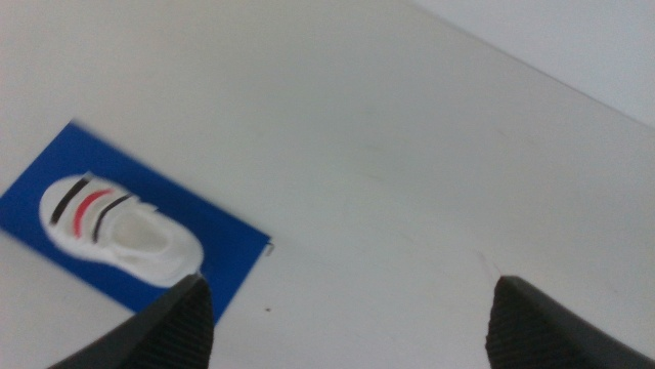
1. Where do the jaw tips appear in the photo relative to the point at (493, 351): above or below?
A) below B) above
B
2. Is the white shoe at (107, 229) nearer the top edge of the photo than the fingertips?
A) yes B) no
A
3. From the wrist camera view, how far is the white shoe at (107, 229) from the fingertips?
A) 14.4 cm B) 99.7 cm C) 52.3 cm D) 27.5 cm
D
